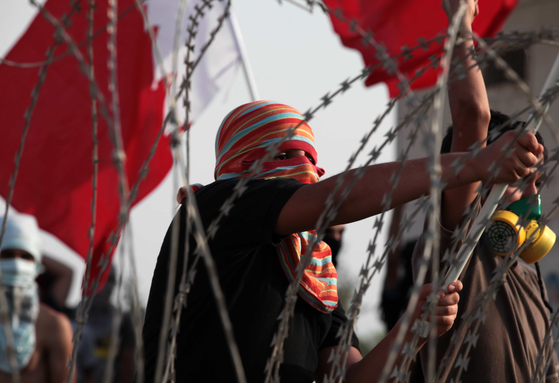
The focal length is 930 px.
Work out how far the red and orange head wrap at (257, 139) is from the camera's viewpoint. 195.8 centimeters
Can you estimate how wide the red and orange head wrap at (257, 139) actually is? 21.2 centimeters
